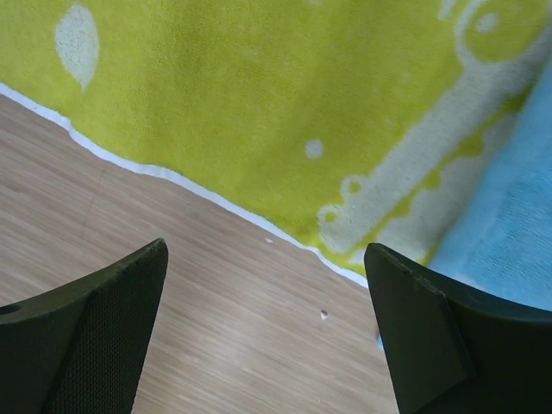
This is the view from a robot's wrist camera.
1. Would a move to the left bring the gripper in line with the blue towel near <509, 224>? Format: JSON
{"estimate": false}
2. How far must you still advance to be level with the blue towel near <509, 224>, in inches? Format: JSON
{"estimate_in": 0.3}
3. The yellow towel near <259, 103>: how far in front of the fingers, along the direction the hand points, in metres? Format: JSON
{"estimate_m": 0.065}
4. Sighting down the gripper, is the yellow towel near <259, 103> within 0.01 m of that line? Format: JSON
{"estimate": false}
